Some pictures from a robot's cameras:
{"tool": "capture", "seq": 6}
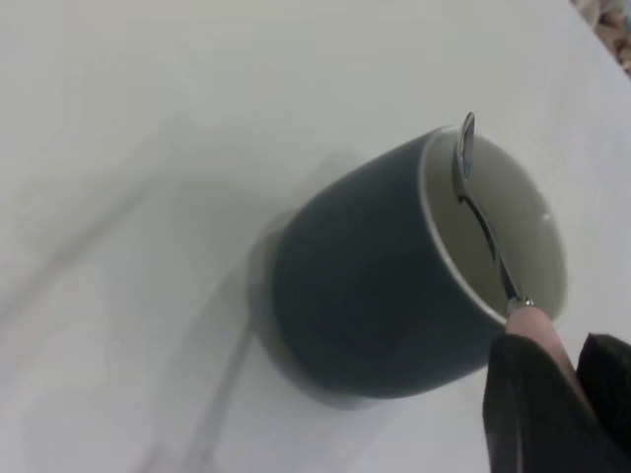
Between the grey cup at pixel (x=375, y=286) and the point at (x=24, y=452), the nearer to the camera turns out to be the point at (x=24, y=452).
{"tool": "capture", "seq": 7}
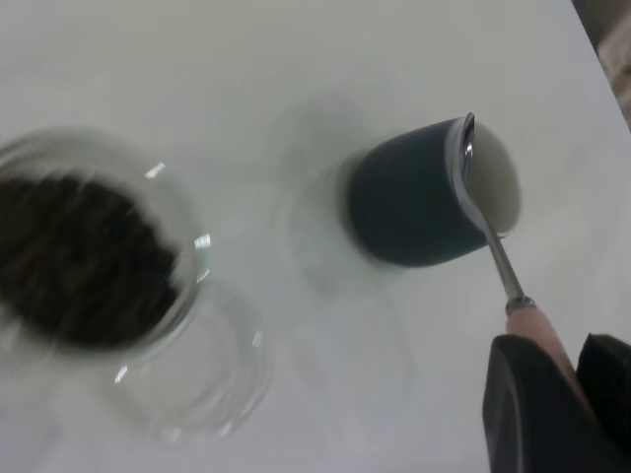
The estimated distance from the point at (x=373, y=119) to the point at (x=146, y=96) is 19.3 cm.
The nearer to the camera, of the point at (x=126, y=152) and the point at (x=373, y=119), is the point at (x=126, y=152).
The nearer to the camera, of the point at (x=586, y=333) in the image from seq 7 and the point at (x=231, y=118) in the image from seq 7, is the point at (x=231, y=118) in the image from seq 7.
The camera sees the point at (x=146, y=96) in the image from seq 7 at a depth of 34.6 cm.
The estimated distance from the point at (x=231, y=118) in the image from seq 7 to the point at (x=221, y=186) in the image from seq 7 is 4.9 cm.
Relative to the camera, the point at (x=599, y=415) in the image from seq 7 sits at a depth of 10.3 cm.
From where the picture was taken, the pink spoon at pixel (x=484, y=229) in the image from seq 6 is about 23.8 cm away.
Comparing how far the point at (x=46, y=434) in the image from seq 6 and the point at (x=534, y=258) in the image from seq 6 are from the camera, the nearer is the point at (x=46, y=434) in the image from seq 6.
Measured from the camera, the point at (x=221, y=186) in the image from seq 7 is 36.3 cm away.
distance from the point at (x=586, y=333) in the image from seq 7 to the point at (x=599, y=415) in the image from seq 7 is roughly 57.1 cm
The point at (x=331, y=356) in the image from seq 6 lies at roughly 23.4 cm from the camera.
